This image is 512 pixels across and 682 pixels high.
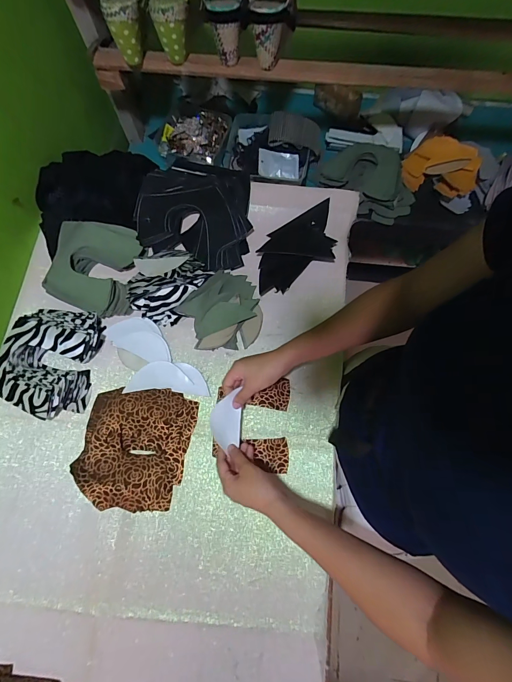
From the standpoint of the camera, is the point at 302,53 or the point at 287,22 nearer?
the point at 287,22

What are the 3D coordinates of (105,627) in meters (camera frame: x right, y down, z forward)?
(-0.214, 0.407, 0.463)

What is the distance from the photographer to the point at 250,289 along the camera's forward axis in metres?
0.604

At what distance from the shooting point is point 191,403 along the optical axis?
1.817ft

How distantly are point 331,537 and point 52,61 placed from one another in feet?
3.289

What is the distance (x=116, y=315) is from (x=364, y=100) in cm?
87.1

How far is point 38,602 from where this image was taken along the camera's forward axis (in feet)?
1.541

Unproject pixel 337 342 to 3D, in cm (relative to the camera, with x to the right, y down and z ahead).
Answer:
(11.6, 0.2, 46.1)

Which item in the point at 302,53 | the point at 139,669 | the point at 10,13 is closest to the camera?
the point at 139,669

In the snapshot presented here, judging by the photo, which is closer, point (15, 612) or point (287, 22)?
point (15, 612)

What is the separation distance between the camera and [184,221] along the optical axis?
65.9cm

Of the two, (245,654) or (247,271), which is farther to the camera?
(247,271)

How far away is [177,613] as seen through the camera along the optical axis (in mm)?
471

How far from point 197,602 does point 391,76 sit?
0.950 metres

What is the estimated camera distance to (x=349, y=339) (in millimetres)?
456

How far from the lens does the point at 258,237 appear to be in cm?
64.9

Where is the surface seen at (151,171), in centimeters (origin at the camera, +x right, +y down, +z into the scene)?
(-20.4, -33.2, 63.7)

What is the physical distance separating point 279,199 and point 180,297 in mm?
288

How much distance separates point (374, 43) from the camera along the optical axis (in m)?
0.699

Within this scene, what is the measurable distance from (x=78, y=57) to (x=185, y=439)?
83.1cm

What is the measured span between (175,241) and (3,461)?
47.5 cm

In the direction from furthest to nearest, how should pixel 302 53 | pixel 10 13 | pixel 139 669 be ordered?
pixel 302 53, pixel 10 13, pixel 139 669

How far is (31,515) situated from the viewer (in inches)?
19.90
